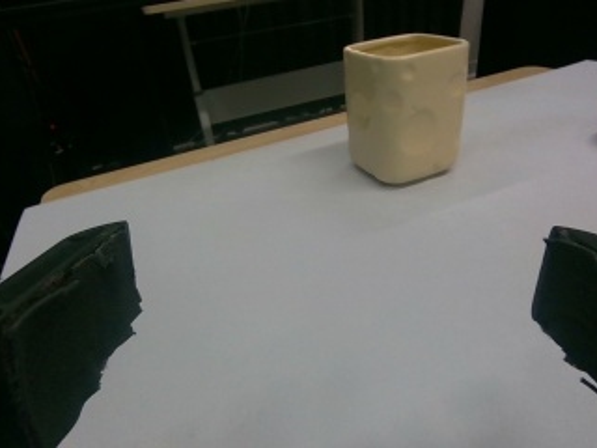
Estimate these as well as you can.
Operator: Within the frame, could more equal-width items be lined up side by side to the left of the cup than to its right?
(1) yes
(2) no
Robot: 1
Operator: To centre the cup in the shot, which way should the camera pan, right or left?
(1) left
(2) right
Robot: 2
